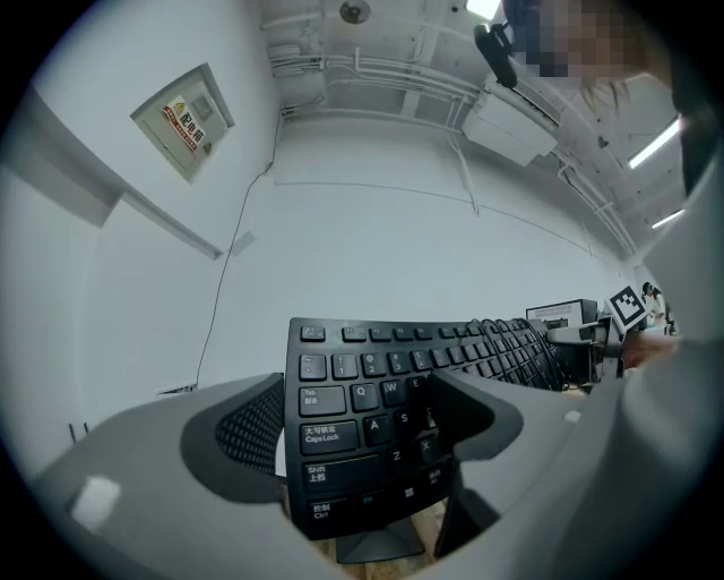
<question>Where along the depth axis is the keyboard @ (379, 390), counting from the camera? I need it in cm. Use a full sentence.</question>
<answer>The picture puts the keyboard @ (379, 390) at a depth of 8.4cm.</answer>
<question>So which is further, the point at (353, 187) or the point at (484, 220)? Use a full sentence.</question>
<answer>Between the point at (353, 187) and the point at (484, 220), the one lying at greater depth is the point at (484, 220).</answer>
<question>Can you tell how far the point at (361, 266) is from the camera? I need it in cm. Use a full sentence.</question>
<answer>In this image, the depth of the point at (361, 266) is roughly 32.8cm.</answer>
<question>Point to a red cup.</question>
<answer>I'd need a view that shows the red cup, and this one doesn't.</answer>
